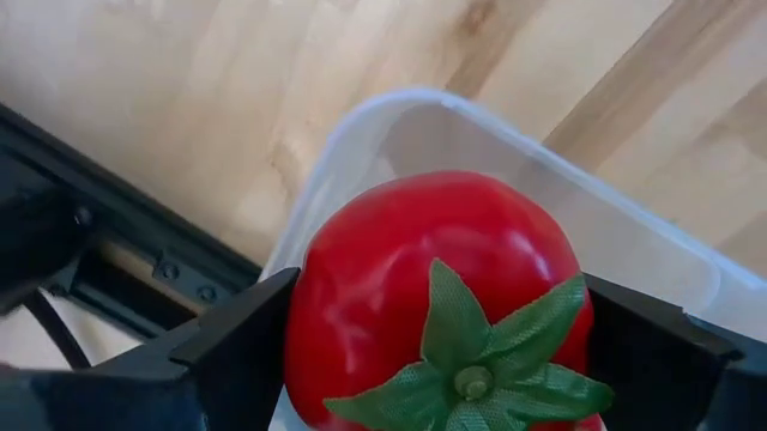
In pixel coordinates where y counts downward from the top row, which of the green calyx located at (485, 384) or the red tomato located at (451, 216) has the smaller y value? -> The red tomato
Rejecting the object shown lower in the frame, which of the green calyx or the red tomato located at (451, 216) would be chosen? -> The red tomato
